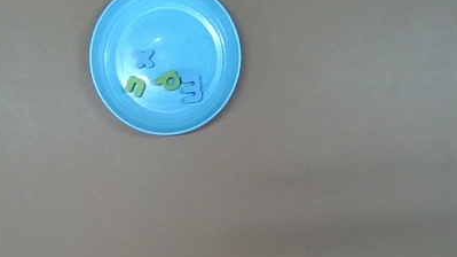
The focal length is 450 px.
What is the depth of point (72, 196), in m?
0.633
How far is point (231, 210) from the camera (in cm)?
63.4
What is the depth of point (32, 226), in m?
0.640
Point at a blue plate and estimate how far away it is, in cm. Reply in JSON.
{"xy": [109, 87], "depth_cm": 59.8}
